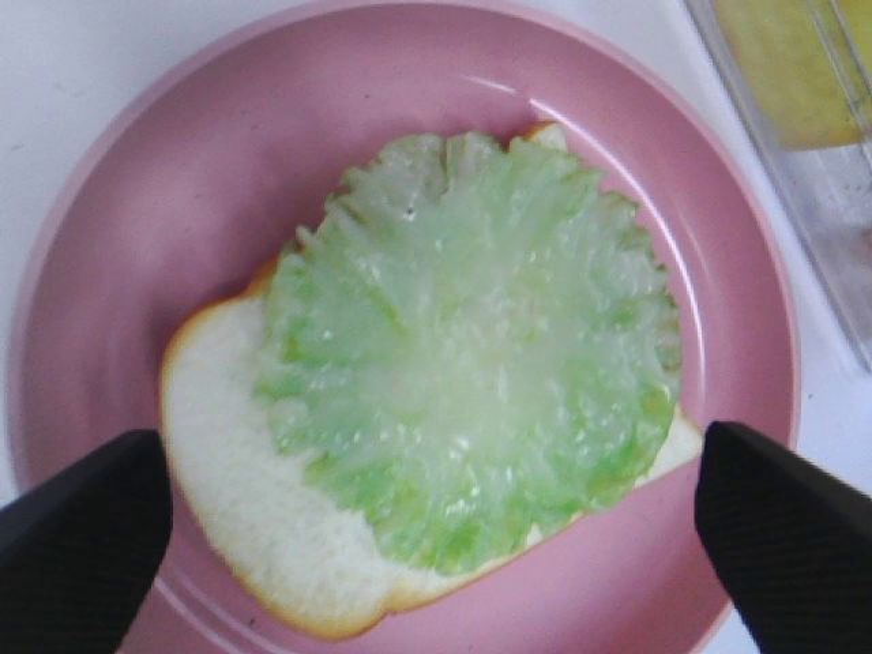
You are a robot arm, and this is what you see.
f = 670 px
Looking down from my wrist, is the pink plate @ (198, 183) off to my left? Yes
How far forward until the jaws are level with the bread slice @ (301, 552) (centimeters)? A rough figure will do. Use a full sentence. Only counting the approach direction, the bread slice @ (301, 552) is forward of the fingertip plane by 4 centimeters.
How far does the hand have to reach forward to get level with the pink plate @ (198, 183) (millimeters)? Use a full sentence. Along where the gripper points, the separation between its tips and the pink plate @ (198, 183) is 75 millimeters.
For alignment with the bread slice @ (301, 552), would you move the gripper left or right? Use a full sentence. The side of the gripper that the bread slice @ (301, 552) is on is the left.
